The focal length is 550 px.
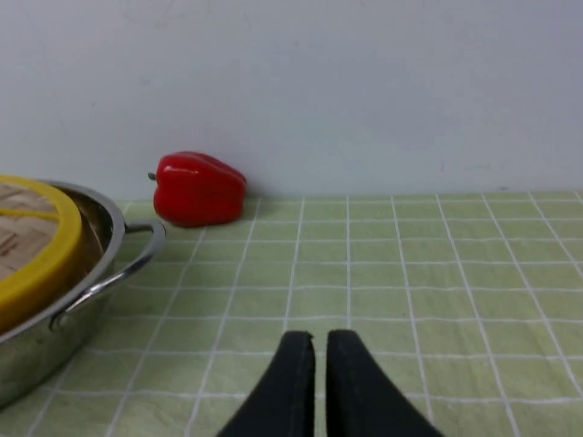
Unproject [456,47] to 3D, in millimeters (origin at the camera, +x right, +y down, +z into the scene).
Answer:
(150, -156, 502)

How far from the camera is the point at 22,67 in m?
0.554

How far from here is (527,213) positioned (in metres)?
0.514

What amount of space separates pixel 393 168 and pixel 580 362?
0.285 metres

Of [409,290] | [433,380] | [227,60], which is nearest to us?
[433,380]

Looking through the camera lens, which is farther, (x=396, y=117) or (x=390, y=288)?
(x=396, y=117)

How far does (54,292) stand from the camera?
0.352 m

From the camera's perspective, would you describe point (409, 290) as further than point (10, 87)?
No

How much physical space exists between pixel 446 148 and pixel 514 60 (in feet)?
0.328

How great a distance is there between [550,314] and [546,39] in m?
0.257

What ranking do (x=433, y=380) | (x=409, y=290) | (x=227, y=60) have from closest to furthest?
(x=433, y=380)
(x=409, y=290)
(x=227, y=60)

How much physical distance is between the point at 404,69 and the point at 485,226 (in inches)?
6.44

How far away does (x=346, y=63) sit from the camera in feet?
1.706

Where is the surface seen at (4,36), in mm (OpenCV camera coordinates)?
(-276, -176, 541)

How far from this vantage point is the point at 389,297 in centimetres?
41.1

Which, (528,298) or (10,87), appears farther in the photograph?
(10,87)

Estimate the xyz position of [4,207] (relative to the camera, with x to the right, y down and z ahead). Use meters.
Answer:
(-0.209, -0.008, 0.407)

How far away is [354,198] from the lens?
1.919ft

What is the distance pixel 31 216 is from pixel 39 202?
22 mm

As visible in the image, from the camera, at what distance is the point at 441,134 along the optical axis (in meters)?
0.545

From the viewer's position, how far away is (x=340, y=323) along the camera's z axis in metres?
0.387

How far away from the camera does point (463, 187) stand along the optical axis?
57.1 cm

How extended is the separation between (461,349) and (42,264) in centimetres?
27.1
